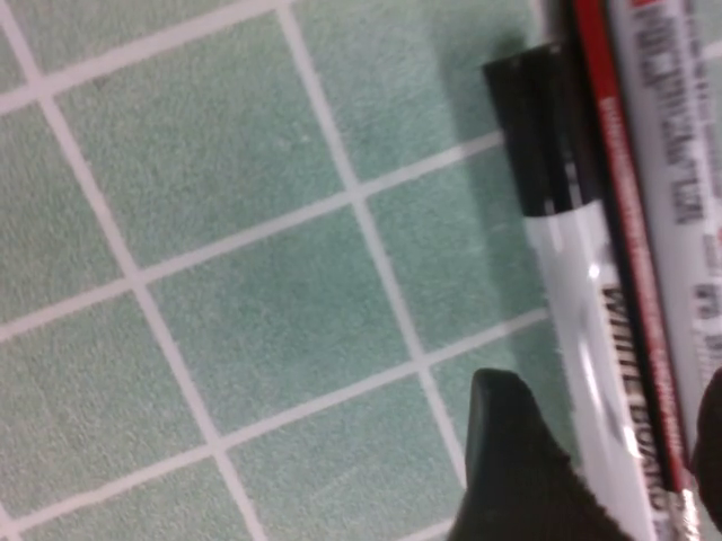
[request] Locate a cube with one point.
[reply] I can't tell, because I don't see any cube.
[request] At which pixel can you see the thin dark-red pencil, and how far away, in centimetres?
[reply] (626, 237), 13cm
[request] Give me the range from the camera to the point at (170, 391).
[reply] In camera coordinates, the point at (170, 391) has a depth of 14cm.
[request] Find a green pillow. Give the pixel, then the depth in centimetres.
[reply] I can't answer that: there isn't a green pillow in the photo.
